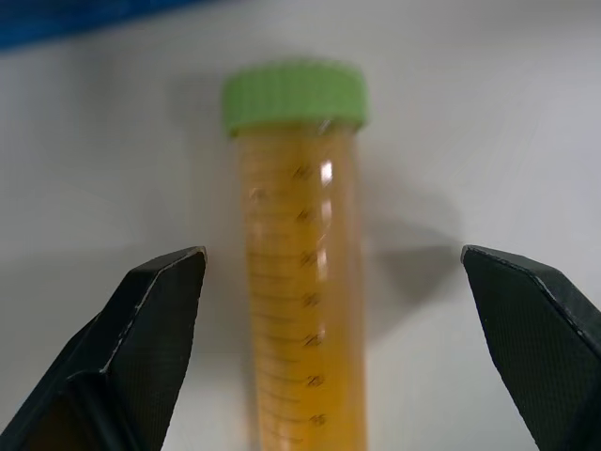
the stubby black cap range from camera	not found
depth of pixel x=300, y=112	8 cm
front-most of pixel x=182, y=172, pixel x=172, y=287	pixel x=172, y=287
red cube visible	false
green cap position in the image	x=296, y=96
